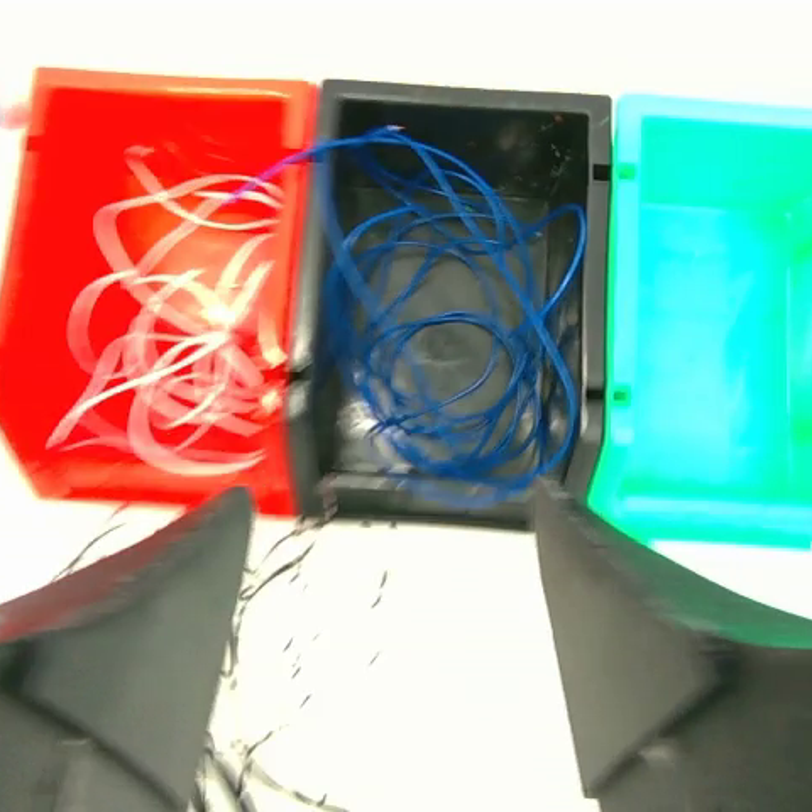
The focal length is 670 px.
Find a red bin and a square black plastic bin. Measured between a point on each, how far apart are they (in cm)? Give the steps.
Red bin: at (134, 381), depth: about 30.6 cm
Square black plastic bin: at (537, 144), depth: about 28.1 cm
Gap across the image: about 20.6 cm
Depth gap = 30.6 - 28.1 = 2.5 cm
Straight-line distance = sqrt(gap across the image^2 + depth gap^2) = sqrt(20.6^2 + 2.5^2) = 20.8 cm
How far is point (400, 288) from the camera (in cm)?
33.3
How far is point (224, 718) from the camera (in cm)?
30.8
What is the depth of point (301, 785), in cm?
30.3
